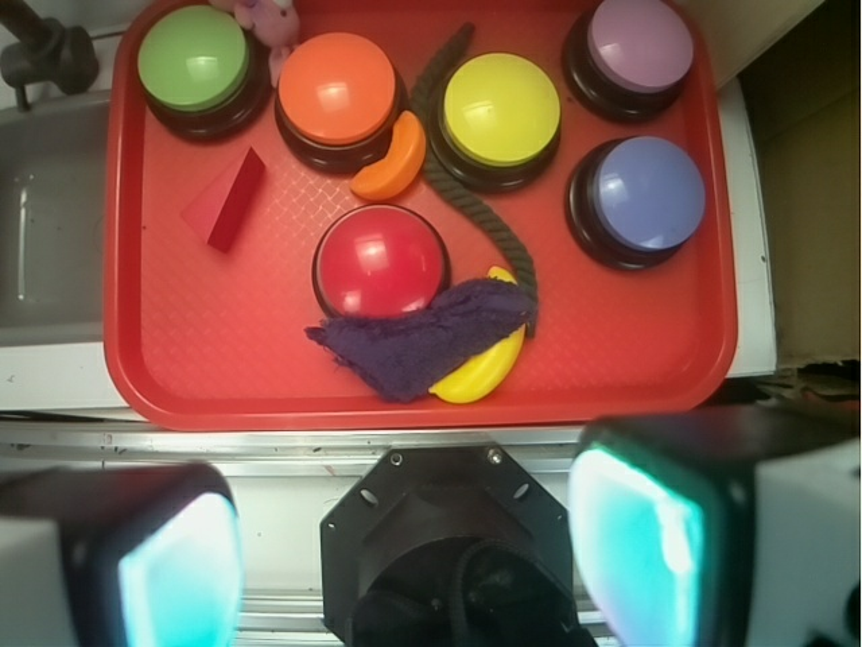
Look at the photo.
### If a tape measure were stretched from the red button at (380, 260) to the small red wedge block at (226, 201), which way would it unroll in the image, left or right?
left

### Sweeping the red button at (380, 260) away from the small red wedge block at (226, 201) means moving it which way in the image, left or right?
right

